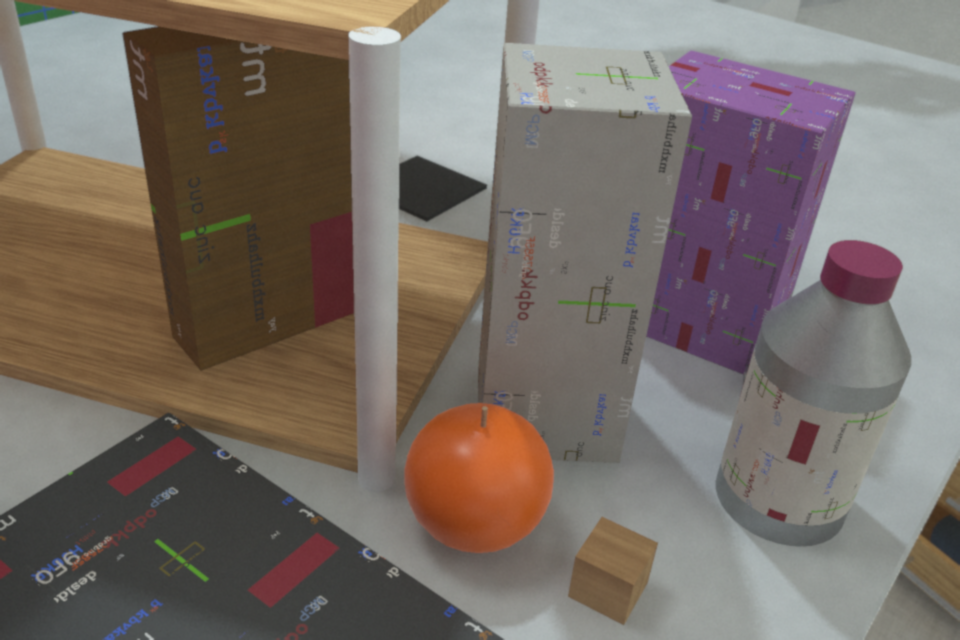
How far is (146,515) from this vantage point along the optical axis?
410mm

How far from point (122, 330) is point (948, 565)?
129.6 cm

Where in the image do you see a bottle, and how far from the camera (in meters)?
(816, 400), 0.394 meters

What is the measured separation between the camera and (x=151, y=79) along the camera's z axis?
1.357 ft

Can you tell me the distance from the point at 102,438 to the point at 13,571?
101mm

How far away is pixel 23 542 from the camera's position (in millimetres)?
394

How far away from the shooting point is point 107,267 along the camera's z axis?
58.1 cm

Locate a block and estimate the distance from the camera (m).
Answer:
(612,570), 0.391 m

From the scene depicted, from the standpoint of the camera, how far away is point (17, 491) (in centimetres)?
44.2

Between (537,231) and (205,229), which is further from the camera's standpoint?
(205,229)

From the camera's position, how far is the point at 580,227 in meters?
0.40

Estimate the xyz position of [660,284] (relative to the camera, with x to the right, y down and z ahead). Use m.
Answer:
(0.107, -0.021, 0.550)

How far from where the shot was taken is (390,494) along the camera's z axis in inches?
17.91

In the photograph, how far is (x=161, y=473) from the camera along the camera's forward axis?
1.415ft

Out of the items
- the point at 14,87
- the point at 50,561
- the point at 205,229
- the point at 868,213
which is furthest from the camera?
the point at 868,213

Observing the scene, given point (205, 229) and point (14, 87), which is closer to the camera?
point (205, 229)

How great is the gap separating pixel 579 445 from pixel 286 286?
0.598ft

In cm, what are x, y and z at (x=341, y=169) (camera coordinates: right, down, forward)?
(-7.4, -8.1, 49.6)

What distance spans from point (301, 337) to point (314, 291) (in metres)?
0.03
